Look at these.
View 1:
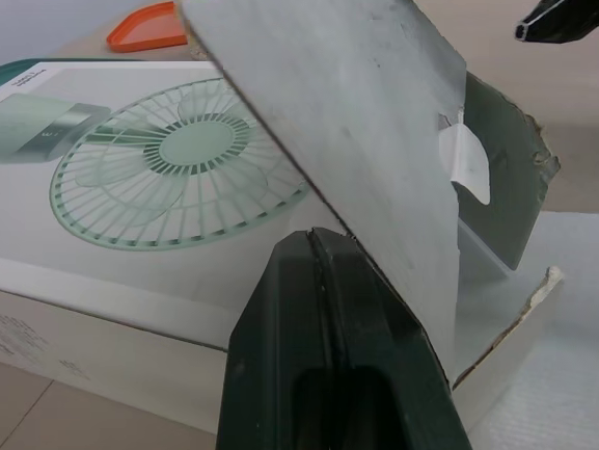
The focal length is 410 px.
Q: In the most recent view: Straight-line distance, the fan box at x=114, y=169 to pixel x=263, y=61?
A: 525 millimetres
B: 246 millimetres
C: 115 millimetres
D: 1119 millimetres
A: C
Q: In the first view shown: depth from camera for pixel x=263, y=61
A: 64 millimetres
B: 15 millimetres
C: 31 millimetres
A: A
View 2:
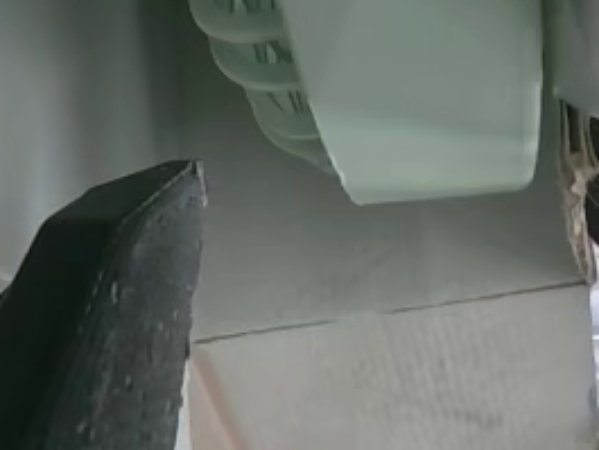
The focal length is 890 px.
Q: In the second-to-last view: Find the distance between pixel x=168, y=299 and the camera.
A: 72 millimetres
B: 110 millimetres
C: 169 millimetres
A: B
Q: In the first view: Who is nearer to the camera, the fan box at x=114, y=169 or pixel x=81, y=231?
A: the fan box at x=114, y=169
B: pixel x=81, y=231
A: B
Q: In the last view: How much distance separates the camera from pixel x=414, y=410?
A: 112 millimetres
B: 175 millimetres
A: B
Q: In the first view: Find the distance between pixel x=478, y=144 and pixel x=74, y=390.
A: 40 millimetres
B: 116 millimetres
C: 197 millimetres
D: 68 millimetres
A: C
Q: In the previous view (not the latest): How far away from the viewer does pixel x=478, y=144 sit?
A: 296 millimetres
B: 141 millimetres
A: B
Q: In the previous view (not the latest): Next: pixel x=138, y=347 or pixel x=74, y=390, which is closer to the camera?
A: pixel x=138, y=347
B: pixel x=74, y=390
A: A
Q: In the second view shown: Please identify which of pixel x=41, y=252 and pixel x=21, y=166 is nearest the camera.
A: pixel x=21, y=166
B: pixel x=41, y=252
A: B
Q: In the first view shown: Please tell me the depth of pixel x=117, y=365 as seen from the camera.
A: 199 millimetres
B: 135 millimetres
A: B
